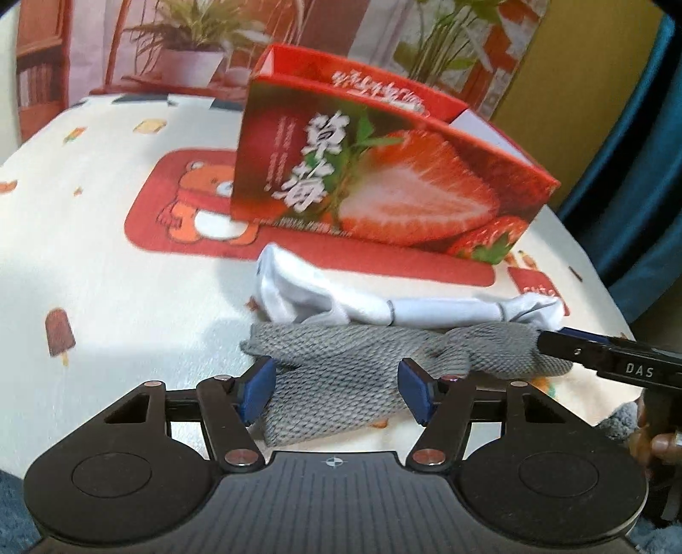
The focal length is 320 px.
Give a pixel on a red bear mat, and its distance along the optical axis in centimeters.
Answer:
(183, 205), 24.7 centimeters

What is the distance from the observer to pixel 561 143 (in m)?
0.573

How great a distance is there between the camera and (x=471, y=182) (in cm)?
24.3

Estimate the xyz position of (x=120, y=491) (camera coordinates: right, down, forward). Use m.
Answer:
(-0.041, 0.040, 0.040)

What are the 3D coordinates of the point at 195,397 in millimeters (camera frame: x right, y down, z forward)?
(-43, 34, 86)

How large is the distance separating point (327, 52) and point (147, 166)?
464mm

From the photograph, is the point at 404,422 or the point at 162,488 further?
the point at 404,422

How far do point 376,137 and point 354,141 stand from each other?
1.6cm

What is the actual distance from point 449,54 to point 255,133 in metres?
0.595

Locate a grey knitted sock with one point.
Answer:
(362, 367)

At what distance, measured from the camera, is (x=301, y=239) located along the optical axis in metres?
0.260

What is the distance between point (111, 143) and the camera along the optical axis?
0.921ft

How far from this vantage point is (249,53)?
0.495 m

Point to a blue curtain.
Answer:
(640, 128)

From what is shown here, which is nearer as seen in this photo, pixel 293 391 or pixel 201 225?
pixel 293 391

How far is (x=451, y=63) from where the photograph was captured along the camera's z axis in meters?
0.538

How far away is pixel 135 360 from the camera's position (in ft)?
0.490

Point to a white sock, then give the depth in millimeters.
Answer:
[341,298], 192 millimeters

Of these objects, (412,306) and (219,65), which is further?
(219,65)

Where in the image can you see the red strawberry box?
(384, 183)

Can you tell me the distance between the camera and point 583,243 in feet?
2.010

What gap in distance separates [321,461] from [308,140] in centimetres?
20.1
